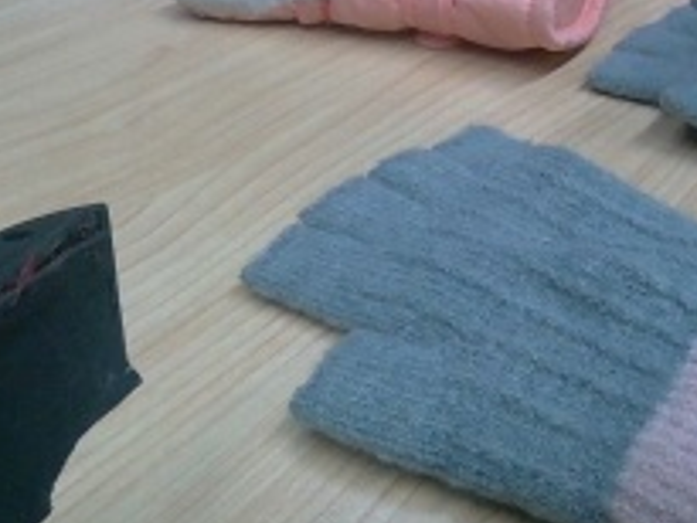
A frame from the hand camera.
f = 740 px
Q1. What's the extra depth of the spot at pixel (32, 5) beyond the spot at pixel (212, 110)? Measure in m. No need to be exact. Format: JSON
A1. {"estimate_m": 0.10}

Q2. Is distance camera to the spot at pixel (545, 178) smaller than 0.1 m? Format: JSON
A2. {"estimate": false}

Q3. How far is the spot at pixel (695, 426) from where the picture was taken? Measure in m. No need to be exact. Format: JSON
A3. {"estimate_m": 0.13}

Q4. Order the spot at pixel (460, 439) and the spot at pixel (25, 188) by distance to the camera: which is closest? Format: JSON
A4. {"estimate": "spot at pixel (460, 439)"}

